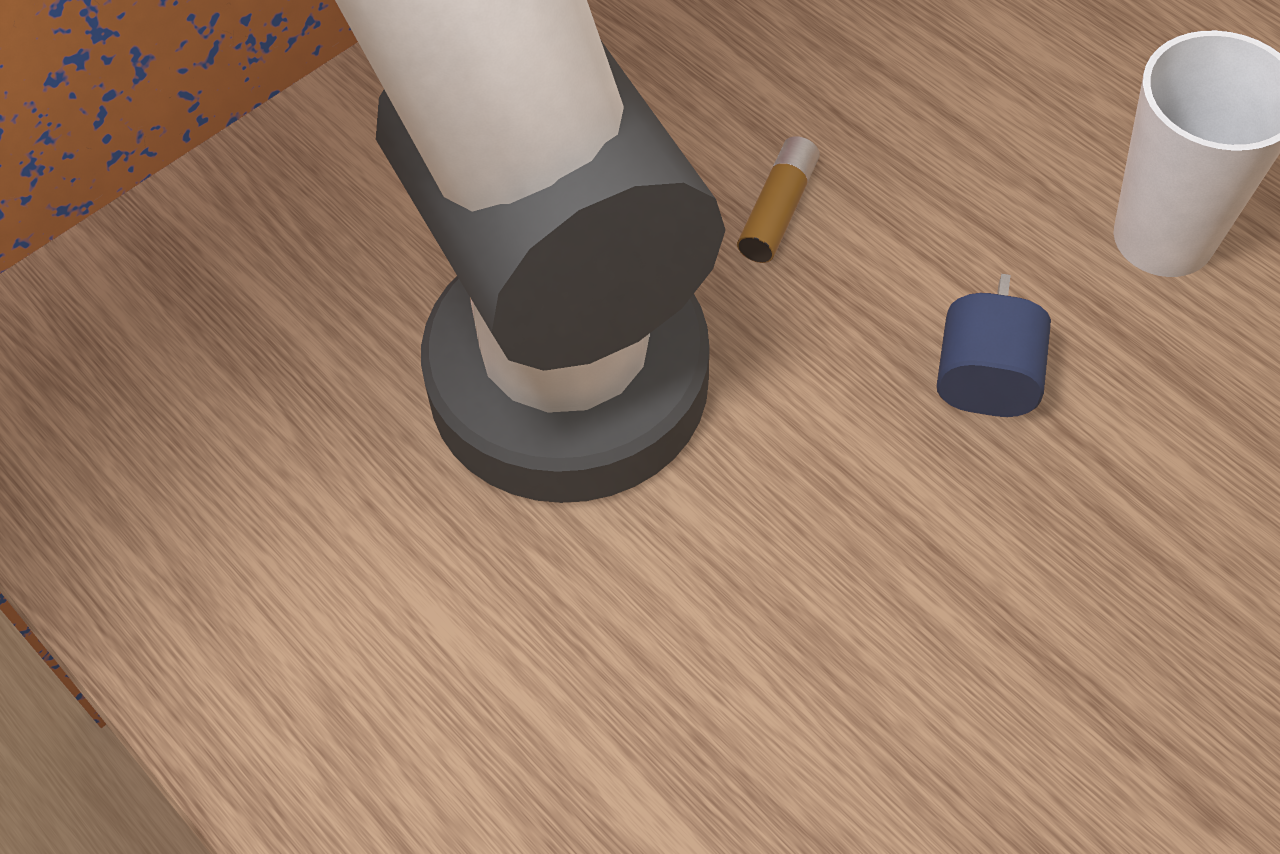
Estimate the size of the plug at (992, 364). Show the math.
Physical size ≈ 6.3 cm
Opposite edges: (986, 414), (1005, 274)
Size in the image = √((1005 − 986)² + (414 − 274)²) = 141 px
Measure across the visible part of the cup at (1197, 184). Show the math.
Physical size ≈ 11.1 cm
Opposite edges: (1180, 275), (1227, 32)
Size in the image = √((1227 − 1180)² + (275 − 32)²) = 248 px
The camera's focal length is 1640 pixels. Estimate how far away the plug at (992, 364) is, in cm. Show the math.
Depth = focal length × physical size ÷ size in the image = 1640 × 6.3 ÷ 141 = 73.3 cm
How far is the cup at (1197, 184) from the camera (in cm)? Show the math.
Depth = focal length × physical size ÷ size in the image = 1640 × 11.1 ÷ 248 = 73.4 cm
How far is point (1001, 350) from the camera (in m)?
0.690
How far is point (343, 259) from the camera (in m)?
0.772
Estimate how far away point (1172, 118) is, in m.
0.735
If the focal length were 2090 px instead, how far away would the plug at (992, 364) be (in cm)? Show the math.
Depth = focal length × physical size ÷ size in the image = 2090 × 6.3 ÷ 141 = 93.4 cm
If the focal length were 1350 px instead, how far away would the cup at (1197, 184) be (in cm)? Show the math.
Depth = focal length × physical size ÷ size in the image = 1350 × 11.1 ÷ 248 = 60.4 cm
